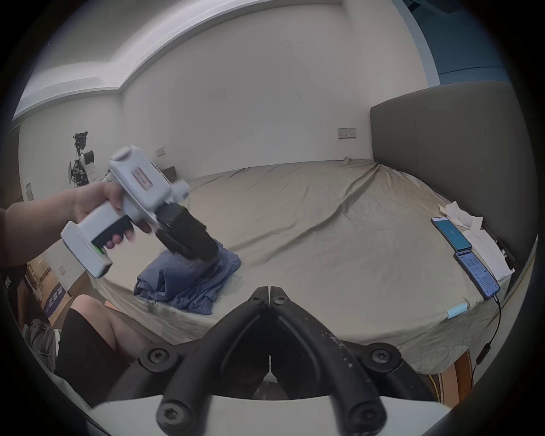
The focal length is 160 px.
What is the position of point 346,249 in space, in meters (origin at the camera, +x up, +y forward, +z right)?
(-0.071, 0.338, 0.169)

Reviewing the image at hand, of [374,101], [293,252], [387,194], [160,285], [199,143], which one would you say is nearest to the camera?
[160,285]

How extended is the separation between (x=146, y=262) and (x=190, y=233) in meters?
0.358

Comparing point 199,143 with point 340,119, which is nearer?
point 340,119

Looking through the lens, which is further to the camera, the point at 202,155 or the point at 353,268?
the point at 202,155

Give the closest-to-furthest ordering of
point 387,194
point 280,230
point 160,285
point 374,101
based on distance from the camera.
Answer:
point 160,285
point 280,230
point 387,194
point 374,101

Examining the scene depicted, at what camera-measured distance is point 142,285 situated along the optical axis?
0.263 metres

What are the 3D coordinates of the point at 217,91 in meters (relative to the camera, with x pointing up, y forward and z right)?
(1.298, 1.247, -0.562)

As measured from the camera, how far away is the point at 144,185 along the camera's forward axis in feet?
0.623

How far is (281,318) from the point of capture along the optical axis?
0.233 feet

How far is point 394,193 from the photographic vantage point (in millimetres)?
553

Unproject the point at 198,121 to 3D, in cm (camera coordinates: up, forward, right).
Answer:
(105.6, 143.3, -80.7)

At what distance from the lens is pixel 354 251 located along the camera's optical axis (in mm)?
327

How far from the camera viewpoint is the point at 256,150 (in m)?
1.503

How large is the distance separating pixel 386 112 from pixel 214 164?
5.578ft

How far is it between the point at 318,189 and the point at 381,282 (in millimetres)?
534

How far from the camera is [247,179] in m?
1.139

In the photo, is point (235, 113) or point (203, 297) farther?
point (235, 113)

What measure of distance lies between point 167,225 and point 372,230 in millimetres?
453

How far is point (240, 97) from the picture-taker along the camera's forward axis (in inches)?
49.64

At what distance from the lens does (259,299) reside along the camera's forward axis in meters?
0.087

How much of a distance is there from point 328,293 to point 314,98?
1.543 meters

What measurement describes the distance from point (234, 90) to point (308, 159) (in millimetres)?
1014
